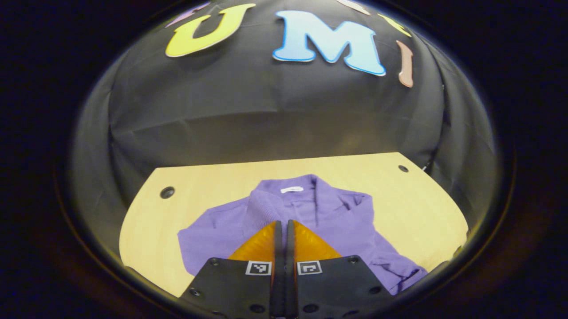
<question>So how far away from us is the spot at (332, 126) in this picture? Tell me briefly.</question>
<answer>0.429 m.</answer>
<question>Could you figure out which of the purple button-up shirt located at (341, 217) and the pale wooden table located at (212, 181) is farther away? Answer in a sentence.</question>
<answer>My answer is the pale wooden table.</answer>
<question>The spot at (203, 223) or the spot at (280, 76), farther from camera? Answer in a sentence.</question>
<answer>It would be the spot at (280, 76).</answer>
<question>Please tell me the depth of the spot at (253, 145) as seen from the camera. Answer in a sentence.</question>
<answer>It's about 0.450 m away.</answer>
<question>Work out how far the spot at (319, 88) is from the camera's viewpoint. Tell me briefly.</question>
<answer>About 0.353 m from the camera.</answer>
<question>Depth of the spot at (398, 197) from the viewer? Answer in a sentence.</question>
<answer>The camera is 0.304 m from the spot at (398, 197).</answer>
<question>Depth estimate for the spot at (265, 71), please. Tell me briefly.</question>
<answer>0.326 m or so.</answer>
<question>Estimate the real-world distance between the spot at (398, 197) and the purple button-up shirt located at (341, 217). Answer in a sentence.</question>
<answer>I'd say 0.240 m.</answer>
